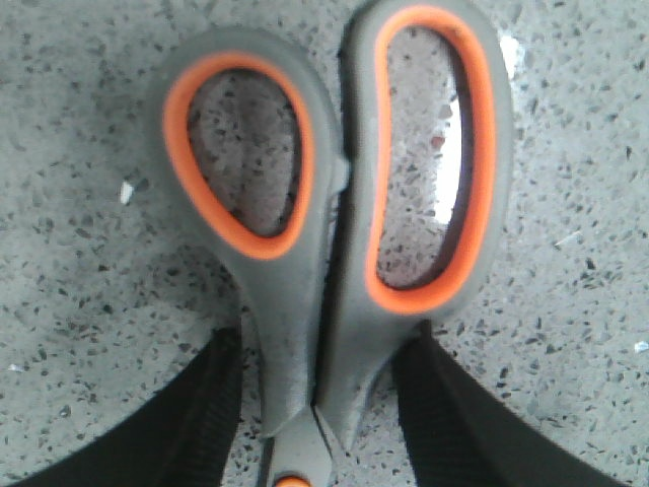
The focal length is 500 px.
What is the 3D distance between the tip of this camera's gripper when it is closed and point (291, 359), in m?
0.008

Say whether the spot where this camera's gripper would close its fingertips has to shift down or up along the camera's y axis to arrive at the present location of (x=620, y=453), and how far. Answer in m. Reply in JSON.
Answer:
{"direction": "down", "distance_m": 0.026}

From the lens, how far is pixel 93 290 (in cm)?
12.3

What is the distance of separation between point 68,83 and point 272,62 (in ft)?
0.154

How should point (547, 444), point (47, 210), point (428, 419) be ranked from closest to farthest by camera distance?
point (547, 444) → point (428, 419) → point (47, 210)

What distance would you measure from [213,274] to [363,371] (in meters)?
0.043

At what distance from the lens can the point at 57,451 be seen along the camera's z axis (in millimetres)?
132

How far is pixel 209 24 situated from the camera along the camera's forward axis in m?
0.110

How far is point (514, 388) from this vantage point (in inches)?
4.99

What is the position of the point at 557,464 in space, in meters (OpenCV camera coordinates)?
(0.031, 0.032, 0.068)

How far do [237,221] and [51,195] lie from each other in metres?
0.044

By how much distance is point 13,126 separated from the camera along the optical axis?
11.5cm

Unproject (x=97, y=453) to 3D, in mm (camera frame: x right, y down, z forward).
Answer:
(-30, 30, 67)

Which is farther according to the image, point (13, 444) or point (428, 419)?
point (13, 444)

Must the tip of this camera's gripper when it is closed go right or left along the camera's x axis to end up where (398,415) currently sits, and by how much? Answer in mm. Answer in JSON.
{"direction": "right", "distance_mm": 19}

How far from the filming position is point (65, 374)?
12.7 cm

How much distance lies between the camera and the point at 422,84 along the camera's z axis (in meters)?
0.112

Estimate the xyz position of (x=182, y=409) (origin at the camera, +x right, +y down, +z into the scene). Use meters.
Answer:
(-0.023, 0.029, 0.079)

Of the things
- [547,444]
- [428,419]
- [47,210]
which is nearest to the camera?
[547,444]

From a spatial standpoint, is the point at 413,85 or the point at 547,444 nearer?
the point at 547,444

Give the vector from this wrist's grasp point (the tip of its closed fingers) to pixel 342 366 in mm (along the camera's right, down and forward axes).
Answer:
(4, 0, 0)

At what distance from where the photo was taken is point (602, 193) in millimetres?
116

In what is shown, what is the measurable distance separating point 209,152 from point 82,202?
32 millimetres

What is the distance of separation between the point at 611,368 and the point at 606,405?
1.0cm

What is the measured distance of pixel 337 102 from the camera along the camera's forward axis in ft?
0.370
